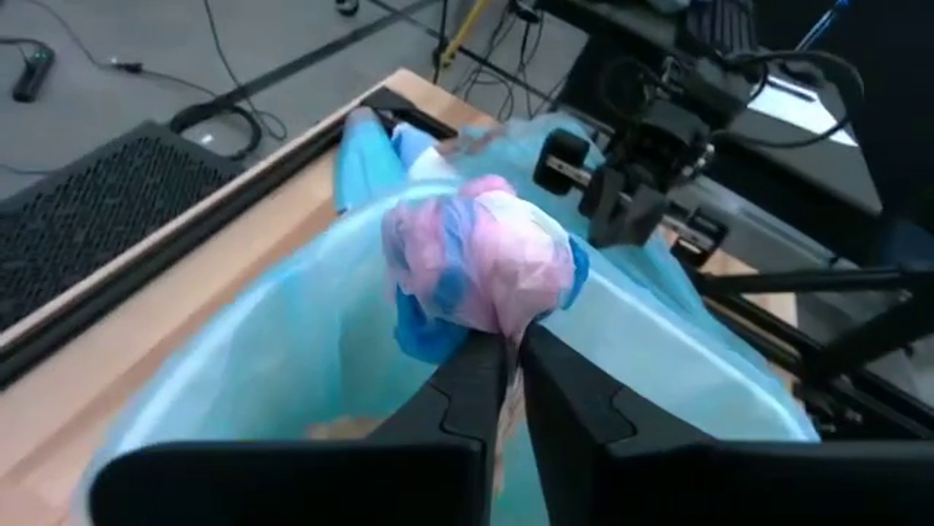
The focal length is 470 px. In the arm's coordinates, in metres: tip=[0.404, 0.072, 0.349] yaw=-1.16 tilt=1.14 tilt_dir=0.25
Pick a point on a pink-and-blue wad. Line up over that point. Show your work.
Pink-and-blue wad: pixel (482, 271)
Spot straight below the gripper: (514, 350)
Offset right in the image ≈ -0.012 m
Offset up in the image ≈ 0.010 m
Image right, in the arm's axes = (cos(yaw), sin(yaw)) = (cos(-1.16), sin(-1.16)) = (0.399, -0.917)
Image up, in the arm's axes = (-sin(yaw), cos(yaw)) = (0.917, 0.399)
Move = offset right · image right + offset up · image up = -0.012 · (0.399, -0.917) + 0.010 · (0.917, 0.399) = (0.004, 0.015) m
New position = tip + move = (0.404, 0.072) + (0.004, 0.015) = (0.408, 0.087) m
Length of the move = √(0.004² + 0.015²) = 0.016 m
Lined up already (within 0.02 m)? 0.016 < 0.02, so yes
